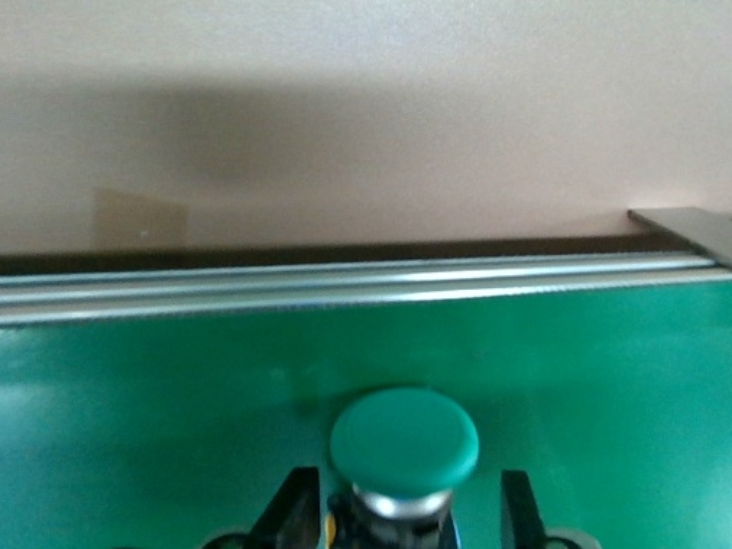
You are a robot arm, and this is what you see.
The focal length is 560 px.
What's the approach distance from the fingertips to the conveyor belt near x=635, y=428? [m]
Still 0.026 m.
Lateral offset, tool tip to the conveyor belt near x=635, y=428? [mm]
Something like 74 mm to the right.
